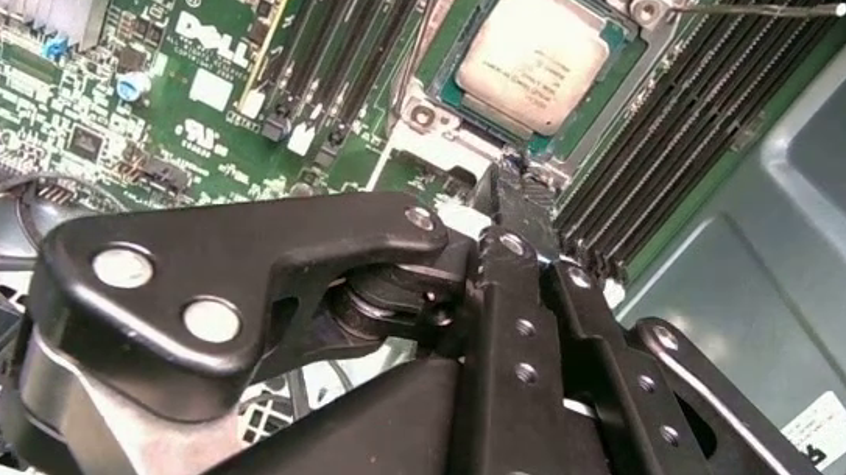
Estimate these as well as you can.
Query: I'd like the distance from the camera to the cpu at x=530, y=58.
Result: approx. 20.9 centimetres
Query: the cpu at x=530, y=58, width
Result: approx. 4.2 centimetres
